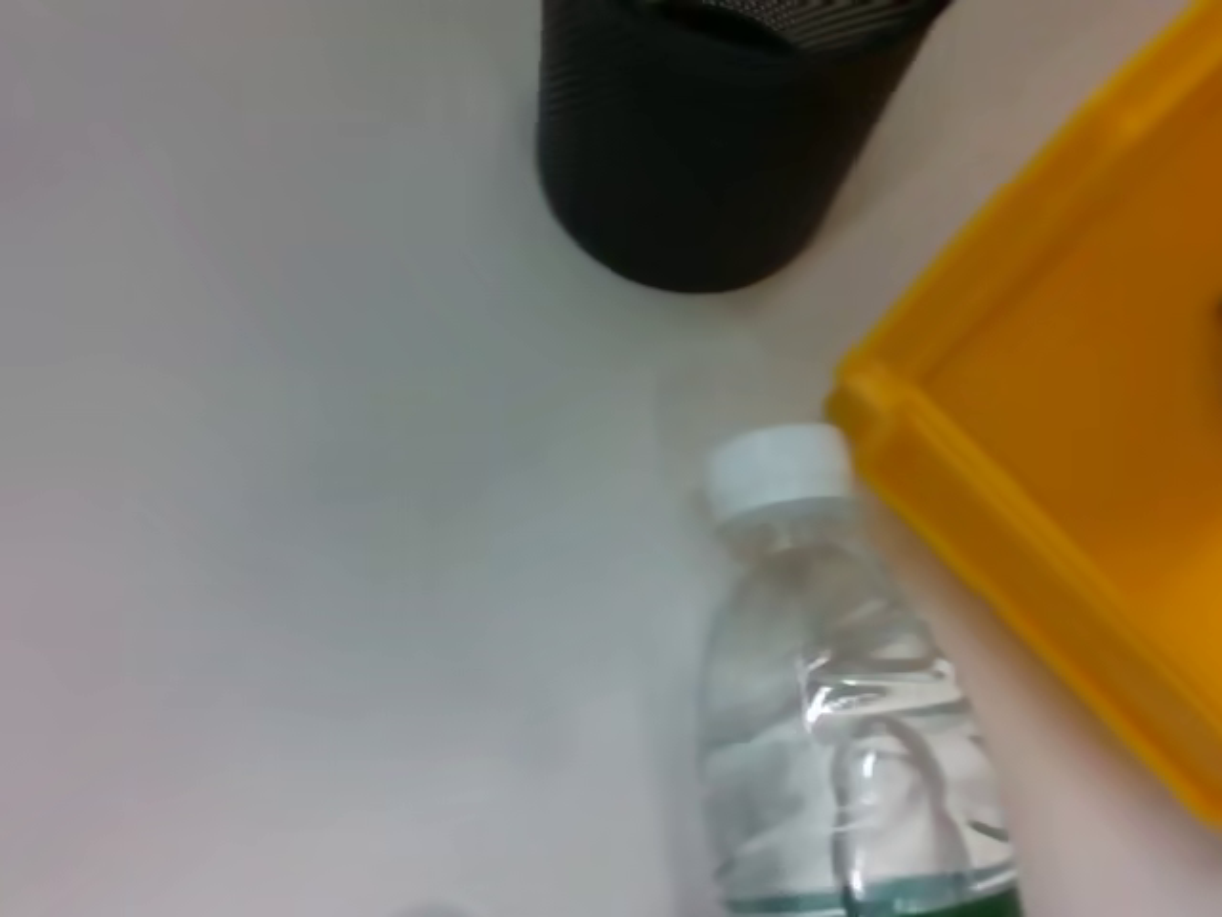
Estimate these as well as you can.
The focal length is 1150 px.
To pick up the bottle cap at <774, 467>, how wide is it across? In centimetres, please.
1.6
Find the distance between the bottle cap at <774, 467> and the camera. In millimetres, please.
242
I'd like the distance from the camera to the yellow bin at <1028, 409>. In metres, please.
0.295
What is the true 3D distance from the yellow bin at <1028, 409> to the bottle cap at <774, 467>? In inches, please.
3.5
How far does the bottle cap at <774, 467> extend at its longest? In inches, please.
1.2
